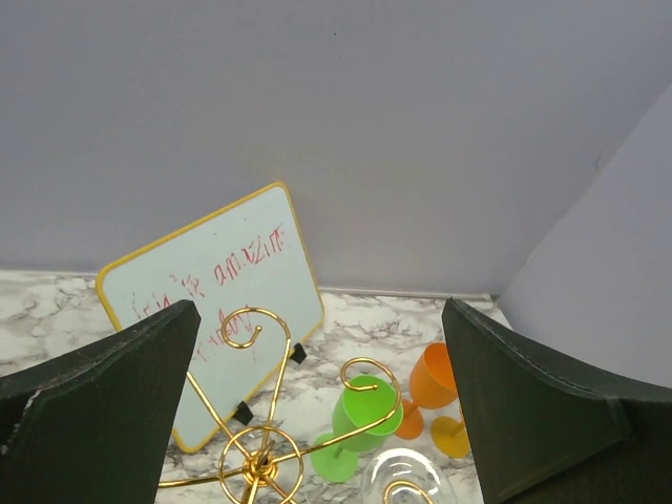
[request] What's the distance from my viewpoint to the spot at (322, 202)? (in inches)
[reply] Somewhere near 29.4 inches.
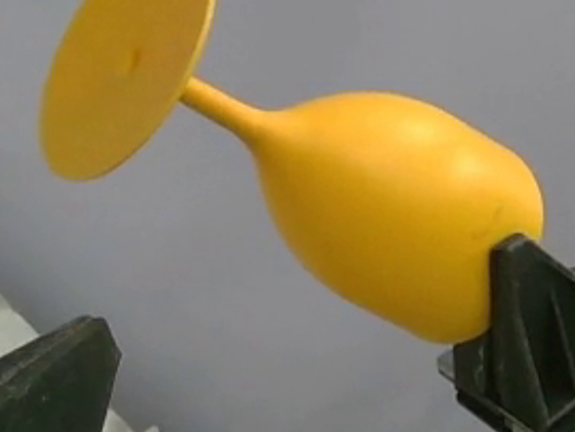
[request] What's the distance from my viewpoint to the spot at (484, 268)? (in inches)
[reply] Somewhere near 11.7 inches.
